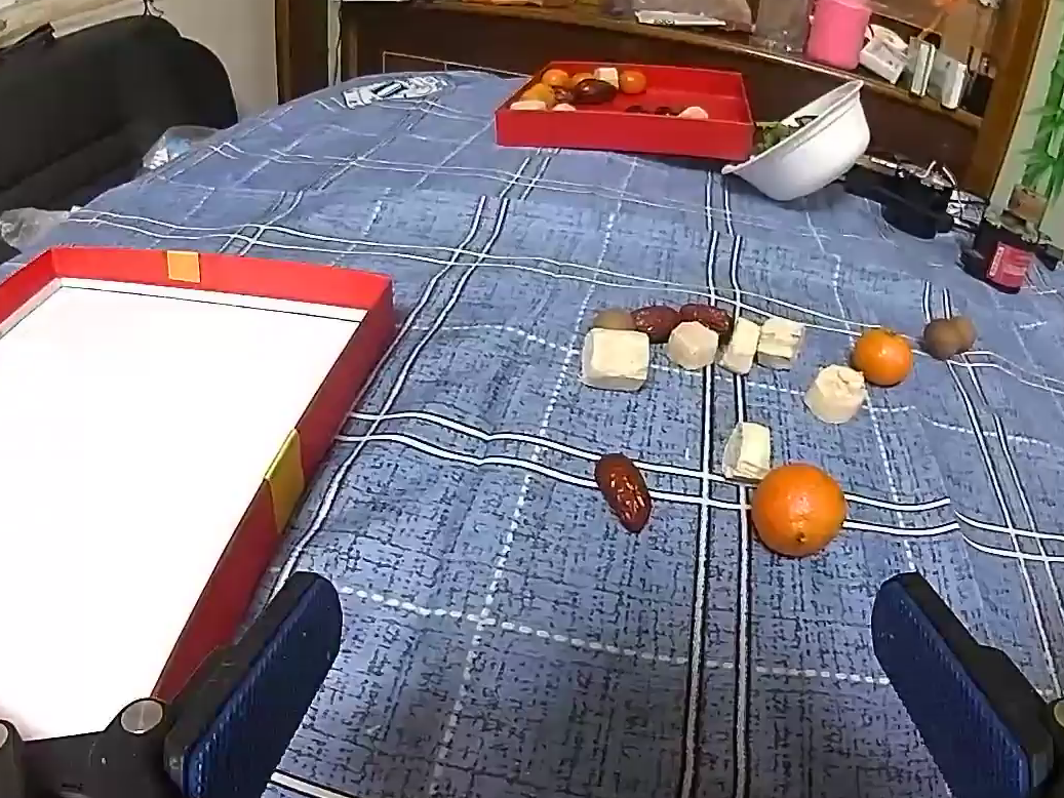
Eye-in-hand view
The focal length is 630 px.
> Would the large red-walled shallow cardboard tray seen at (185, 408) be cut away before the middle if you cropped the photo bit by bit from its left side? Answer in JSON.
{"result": "yes"}
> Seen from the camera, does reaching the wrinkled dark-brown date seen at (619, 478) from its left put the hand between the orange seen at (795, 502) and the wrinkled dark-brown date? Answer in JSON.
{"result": "no"}
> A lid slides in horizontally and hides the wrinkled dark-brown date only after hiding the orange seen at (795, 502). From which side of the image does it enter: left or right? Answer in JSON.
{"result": "right"}
